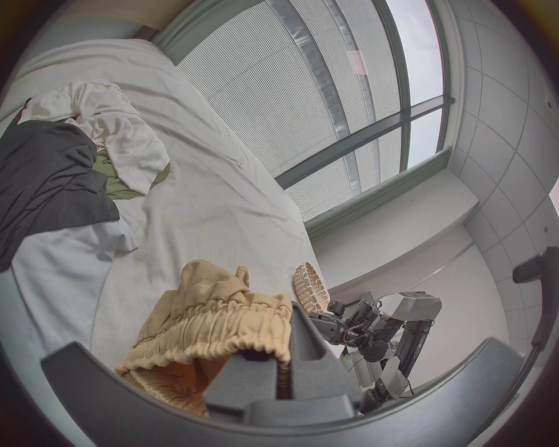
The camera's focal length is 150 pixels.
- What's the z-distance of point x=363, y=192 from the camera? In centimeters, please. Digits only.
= 180.6
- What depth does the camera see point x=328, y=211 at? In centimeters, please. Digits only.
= 192.4
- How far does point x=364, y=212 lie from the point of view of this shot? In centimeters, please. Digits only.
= 200.2
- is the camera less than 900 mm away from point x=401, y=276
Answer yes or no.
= no
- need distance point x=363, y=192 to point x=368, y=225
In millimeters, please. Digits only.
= 506
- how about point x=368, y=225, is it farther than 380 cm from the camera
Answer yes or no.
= no
